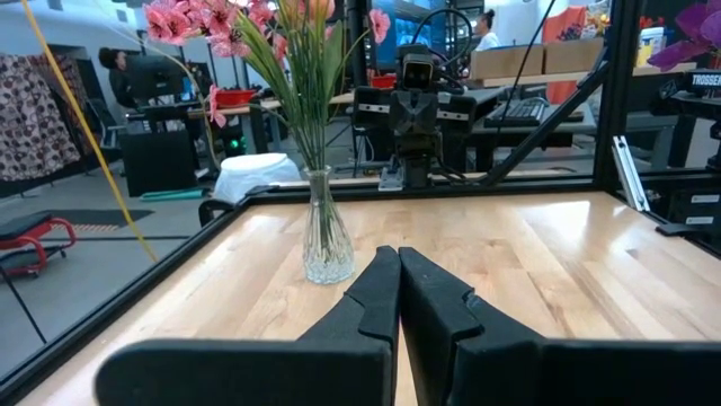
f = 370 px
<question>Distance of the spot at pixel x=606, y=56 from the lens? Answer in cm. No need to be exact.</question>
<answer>63 centimeters.</answer>
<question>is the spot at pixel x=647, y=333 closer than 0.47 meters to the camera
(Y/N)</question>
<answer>Y.</answer>
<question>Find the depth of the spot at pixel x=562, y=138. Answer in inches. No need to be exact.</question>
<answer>40 inches.</answer>
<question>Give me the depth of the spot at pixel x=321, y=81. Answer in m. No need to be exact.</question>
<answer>0.40 meters.</answer>
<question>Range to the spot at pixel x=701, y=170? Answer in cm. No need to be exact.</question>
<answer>70 centimeters.</answer>
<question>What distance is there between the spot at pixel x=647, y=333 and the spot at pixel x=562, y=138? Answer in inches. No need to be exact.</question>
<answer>32 inches.</answer>
